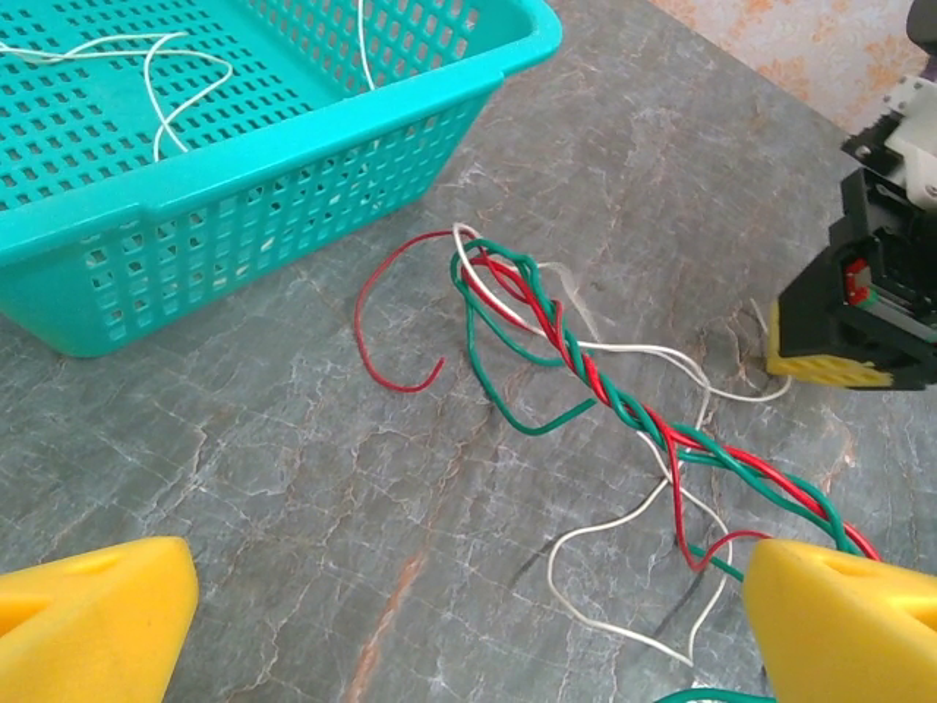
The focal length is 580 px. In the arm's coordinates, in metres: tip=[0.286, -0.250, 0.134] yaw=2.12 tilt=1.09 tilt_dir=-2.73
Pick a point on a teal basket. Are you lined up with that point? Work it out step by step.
Teal basket: at (119, 242)
Spot straight below the gripper: (375, 666)
Error right in the image ≈ -0.093 m
Error up in the image ≈ 0.095 m
Image right, in the arm's axes = (cos(yaw), sin(yaw)) = (cos(2.12), sin(2.12)) = (-0.522, 0.853)
Image up, in the arm's axes = (-sin(yaw), cos(yaw)) = (-0.853, -0.522)
Move = error right × image right + error up × image up = -0.093 × (-0.522, 0.853) + 0.095 × (-0.853, -0.522) = (-0.032, -0.129) m
Target = tip + move = (0.286, -0.250) + (-0.032, -0.129) = (0.254, -0.379) m
Length of the move = √((-0.032)² + (-0.129)²) = 0.133 m
Lined up (within 0.02 m)? 0.133 ≥ 0.02, so no
